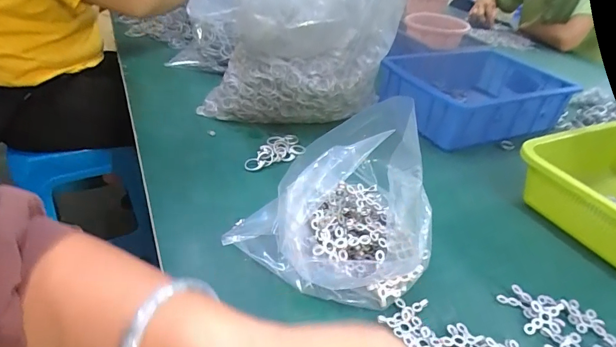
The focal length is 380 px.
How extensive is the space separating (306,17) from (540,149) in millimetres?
338

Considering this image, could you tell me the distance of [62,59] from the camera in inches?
31.43

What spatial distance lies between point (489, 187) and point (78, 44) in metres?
0.818

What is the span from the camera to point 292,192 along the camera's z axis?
36.4 centimetres

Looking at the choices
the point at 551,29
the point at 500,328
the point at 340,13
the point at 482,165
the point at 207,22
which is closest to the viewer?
the point at 500,328

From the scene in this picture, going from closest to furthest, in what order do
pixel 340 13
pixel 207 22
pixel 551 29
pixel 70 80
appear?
1. pixel 340 13
2. pixel 207 22
3. pixel 70 80
4. pixel 551 29

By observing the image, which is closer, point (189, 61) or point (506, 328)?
point (506, 328)

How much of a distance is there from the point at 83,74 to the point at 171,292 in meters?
0.786

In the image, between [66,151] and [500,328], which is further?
[66,151]

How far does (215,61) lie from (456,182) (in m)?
0.484

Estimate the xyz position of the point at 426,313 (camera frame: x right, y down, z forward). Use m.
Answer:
(0.105, 0.125, 0.345)

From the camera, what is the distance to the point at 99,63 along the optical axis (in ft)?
2.935

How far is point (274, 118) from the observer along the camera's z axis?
0.578 m

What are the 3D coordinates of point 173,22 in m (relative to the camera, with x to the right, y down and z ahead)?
(-0.286, -0.321, 0.812)

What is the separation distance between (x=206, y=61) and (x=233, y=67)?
206 millimetres

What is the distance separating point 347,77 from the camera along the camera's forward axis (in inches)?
21.00

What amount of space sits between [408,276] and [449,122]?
315 millimetres

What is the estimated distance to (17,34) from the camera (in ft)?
2.400

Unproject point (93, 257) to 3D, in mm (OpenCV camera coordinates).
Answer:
(-139, 54, 249)

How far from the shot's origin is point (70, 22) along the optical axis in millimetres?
711

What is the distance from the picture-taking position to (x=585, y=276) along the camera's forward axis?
415 mm

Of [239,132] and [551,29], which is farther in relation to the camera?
[551,29]

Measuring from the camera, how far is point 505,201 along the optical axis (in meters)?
0.511
